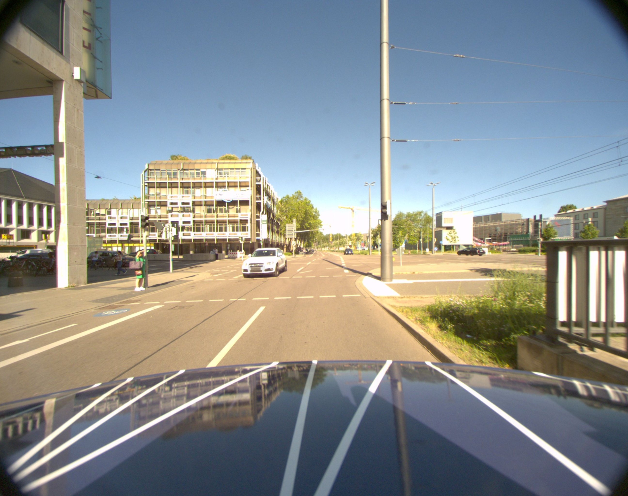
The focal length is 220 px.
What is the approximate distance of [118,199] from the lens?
5400 cm

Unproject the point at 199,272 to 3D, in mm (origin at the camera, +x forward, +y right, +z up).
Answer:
(17027, -8951, -1715)

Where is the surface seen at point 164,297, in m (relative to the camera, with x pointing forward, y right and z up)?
(8.61, -5.88, -1.81)

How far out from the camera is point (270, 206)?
55.0 m

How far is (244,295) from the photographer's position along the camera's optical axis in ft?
26.5

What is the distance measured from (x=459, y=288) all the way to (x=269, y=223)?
52117 mm

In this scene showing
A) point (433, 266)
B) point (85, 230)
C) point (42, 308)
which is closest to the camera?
point (42, 308)

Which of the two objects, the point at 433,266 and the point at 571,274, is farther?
the point at 433,266

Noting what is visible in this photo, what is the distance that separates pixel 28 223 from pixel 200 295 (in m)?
72.9

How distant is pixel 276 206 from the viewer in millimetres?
65953

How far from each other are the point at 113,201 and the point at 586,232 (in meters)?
100

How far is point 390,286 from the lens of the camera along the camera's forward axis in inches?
335

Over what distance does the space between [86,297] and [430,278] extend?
556 inches

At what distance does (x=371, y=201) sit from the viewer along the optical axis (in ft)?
145

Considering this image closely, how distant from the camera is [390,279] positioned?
350 inches

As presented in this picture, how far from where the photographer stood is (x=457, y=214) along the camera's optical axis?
71.4 meters

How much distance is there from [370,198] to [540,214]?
3128 centimetres

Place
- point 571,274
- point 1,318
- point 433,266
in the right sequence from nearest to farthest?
1. point 571,274
2. point 1,318
3. point 433,266

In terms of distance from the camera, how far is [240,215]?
4692cm

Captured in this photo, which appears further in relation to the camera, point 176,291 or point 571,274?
point 176,291

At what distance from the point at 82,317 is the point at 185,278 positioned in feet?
24.3

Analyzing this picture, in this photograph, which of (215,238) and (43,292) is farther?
(215,238)

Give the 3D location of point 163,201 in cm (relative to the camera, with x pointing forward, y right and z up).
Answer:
(4786, -3290, 1069)
